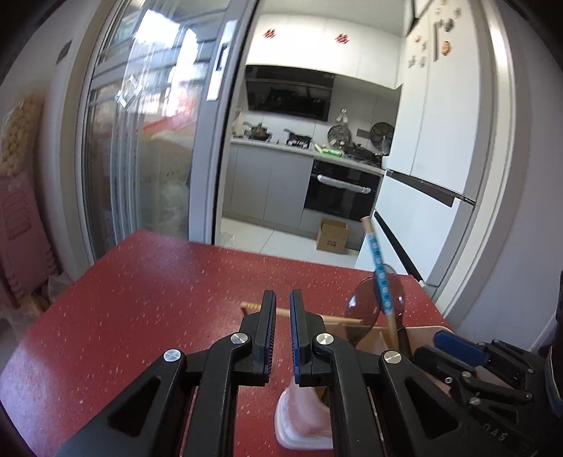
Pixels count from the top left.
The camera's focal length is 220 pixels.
**Question:** If I'm looking through this camera, how far away is the point at x=321, y=152?
**Answer:** 172.1 cm

**Question:** How far would I have to move to get from the point at x=308, y=328 to the point at x=386, y=354 in a straight line?
**Answer:** 3.6 cm

**Question:** Which is closer to the camera if you compare the point at x=411, y=260 and the point at x=168, y=82?
**Answer:** the point at x=168, y=82

**Question:** For the log: distance between the point at x=100, y=232 and the point at x=321, y=152?
**Answer:** 167.5 cm

**Question:** Along the viewing direction, how far away is the point at x=386, y=354?
**Answer:** 6.6 cm

**Question:** How far does the camera sit from the point at x=399, y=251?
**Answer:** 79.2 cm

**Question:** How far from the point at x=399, y=251 is the point at x=168, y=82?
**Answer:** 97.1 cm

